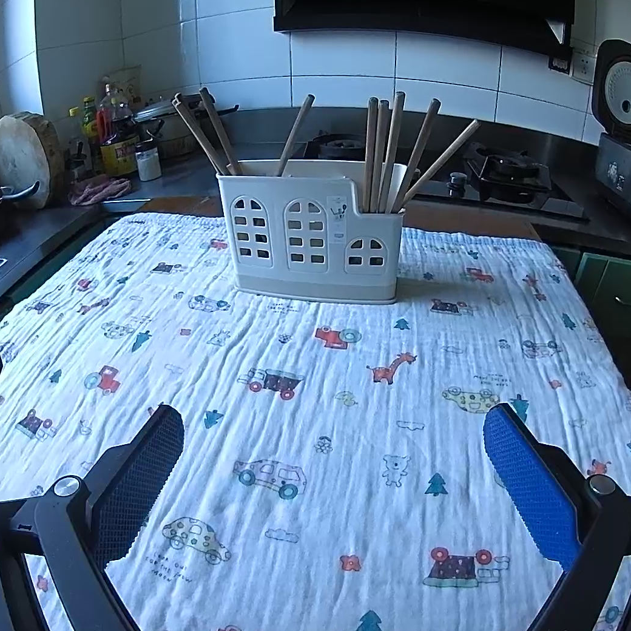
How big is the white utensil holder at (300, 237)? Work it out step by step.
Actual size ≈ 18.5 cm
Edges: (227, 227), (401, 234)
Size in pixels = √((401 - 227)² + (234 - 227)²) = 174 px
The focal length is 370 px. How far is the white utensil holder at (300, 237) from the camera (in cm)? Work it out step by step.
Depth = focal length × actual size / size in pixels = 370 × 18.5 / 174 = 39.3 cm
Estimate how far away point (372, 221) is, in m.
0.358
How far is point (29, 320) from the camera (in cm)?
38.5
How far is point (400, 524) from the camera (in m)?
0.214
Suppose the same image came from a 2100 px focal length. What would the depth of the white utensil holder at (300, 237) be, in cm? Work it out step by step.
Depth = focal length × actual size / size in pixels = 2100 × 18.5 / 174 = 223.3 cm
